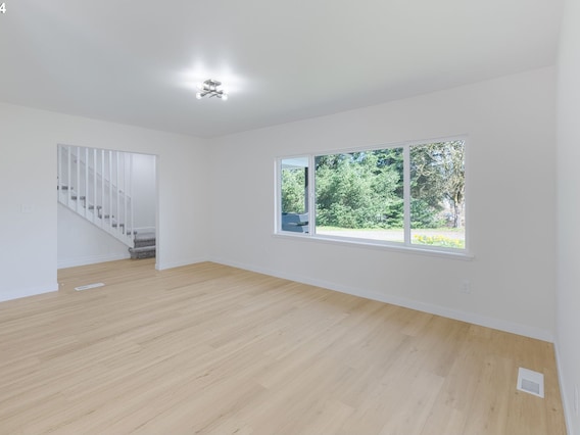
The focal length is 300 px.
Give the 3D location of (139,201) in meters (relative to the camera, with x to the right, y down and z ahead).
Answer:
(-3.72, -0.39, 7.30)

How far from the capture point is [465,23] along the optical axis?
83.7 inches

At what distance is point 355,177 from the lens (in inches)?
169

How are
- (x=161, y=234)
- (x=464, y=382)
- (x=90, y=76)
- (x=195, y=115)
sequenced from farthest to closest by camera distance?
(x=161, y=234) > (x=195, y=115) > (x=90, y=76) > (x=464, y=382)

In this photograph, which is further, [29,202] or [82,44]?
[29,202]

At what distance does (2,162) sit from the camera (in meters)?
3.77

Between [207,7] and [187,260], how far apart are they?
4.84 metres

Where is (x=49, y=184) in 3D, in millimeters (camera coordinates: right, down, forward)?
(-3422, -472, 4188)

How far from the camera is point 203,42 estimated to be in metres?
2.34

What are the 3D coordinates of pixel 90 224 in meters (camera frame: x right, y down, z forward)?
(-4.12, 0.14, 6.09)

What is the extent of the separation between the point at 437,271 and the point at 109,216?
629 centimetres

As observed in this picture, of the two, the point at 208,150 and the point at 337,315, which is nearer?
the point at 337,315

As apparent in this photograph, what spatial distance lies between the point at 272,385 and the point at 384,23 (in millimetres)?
2716

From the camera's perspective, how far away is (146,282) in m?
4.71

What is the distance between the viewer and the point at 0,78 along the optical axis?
9.83 feet

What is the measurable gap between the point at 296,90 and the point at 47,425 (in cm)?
347

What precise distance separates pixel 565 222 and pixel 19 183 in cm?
581

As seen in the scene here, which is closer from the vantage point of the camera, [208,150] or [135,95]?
[135,95]

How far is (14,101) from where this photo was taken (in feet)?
12.2

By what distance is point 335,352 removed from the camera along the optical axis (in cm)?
262

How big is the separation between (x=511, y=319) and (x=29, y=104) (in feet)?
20.4

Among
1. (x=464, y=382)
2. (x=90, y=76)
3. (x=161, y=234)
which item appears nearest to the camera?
(x=464, y=382)

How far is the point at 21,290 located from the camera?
3941 millimetres
